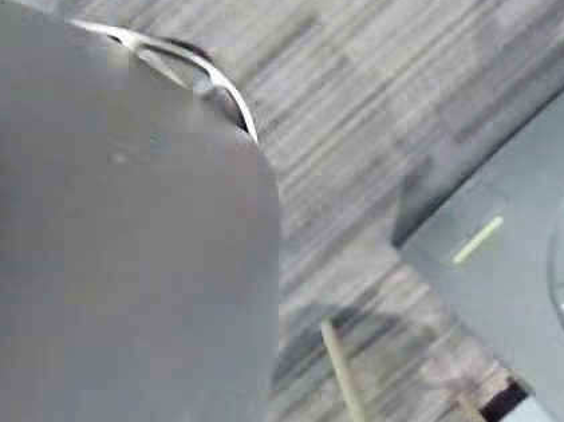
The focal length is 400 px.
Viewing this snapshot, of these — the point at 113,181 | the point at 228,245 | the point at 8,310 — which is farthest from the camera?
the point at 228,245

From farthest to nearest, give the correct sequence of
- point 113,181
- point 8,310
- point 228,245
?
point 228,245
point 113,181
point 8,310

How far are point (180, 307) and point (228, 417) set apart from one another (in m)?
0.035

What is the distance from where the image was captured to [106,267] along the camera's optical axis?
4.01 inches

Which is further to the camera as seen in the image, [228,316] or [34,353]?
[228,316]

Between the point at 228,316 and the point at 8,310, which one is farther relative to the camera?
the point at 228,316

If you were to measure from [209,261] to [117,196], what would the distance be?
0.161ft

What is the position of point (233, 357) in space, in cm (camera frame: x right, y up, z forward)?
(-1.6, -4.9, 14.0)

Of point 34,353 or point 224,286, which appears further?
point 224,286

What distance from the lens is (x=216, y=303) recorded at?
0.481ft

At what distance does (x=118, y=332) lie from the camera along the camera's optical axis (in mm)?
97

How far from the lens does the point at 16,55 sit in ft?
0.591

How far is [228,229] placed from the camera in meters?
0.193

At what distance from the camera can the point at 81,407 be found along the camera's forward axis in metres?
0.083

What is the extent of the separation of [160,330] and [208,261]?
4.8 cm

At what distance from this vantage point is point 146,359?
102 millimetres

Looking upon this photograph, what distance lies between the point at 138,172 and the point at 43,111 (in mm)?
51

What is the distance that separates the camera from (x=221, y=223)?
0.182 m

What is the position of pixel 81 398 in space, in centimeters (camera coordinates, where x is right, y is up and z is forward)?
(-3.8, -3.6, 8.4)

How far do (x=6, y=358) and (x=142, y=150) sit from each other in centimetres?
11.4

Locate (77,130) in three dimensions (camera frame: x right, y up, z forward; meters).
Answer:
(-0.079, 0.032, 0.170)

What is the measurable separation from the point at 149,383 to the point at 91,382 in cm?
1.7

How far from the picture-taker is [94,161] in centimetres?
12.6
